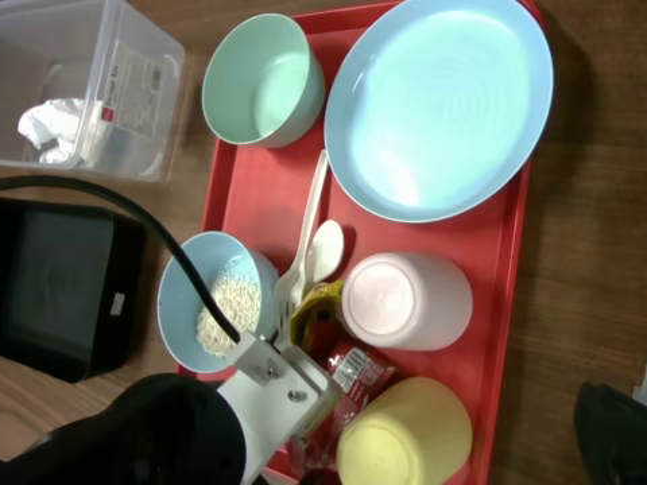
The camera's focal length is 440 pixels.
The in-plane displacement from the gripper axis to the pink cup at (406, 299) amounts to 0.01 m right and 0.06 m down.
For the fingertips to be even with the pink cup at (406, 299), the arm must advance 0.14 m.
